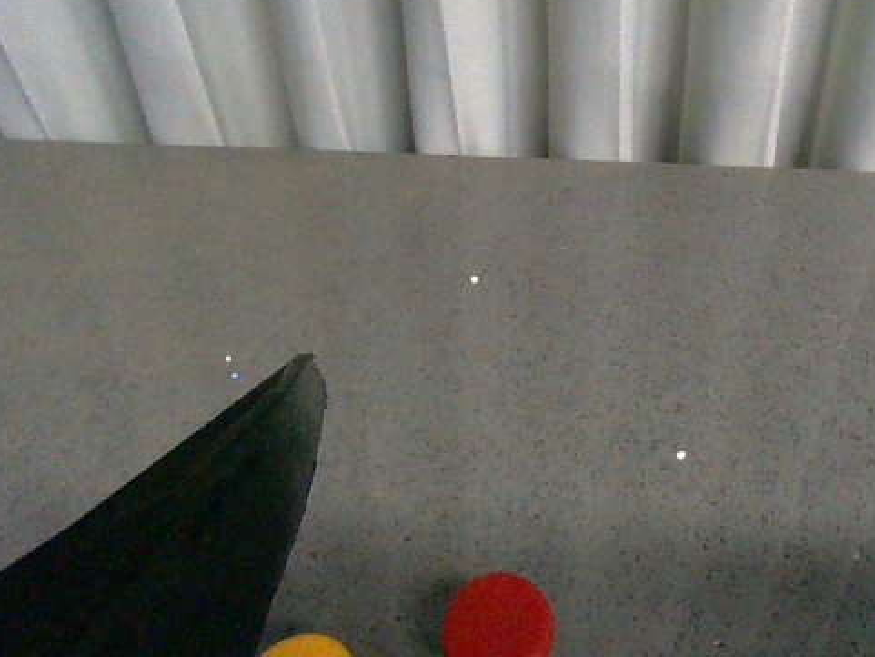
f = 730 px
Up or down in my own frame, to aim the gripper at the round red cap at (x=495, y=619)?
The gripper should go down.

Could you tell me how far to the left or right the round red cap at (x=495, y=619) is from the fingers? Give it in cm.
Roughly 2.5 cm left.

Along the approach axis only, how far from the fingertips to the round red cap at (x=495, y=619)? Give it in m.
0.067 m forward.

